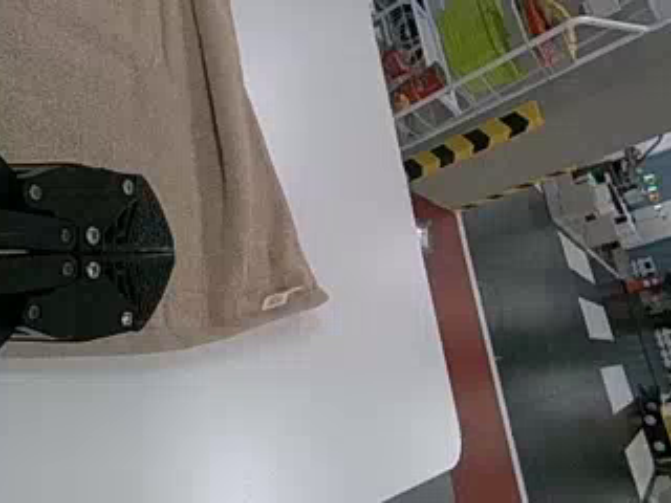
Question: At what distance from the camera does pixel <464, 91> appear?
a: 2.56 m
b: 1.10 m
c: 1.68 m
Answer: c

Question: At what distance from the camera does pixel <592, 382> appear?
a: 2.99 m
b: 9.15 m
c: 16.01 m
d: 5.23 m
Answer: d

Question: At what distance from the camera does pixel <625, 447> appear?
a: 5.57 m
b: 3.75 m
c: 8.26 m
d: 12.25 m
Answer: a

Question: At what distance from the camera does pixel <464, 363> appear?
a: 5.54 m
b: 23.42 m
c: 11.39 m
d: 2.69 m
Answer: d

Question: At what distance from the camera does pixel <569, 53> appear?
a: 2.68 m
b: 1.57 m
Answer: b

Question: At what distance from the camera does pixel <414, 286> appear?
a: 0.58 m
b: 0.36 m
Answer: a

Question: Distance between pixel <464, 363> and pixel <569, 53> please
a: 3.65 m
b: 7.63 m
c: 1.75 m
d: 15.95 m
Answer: c

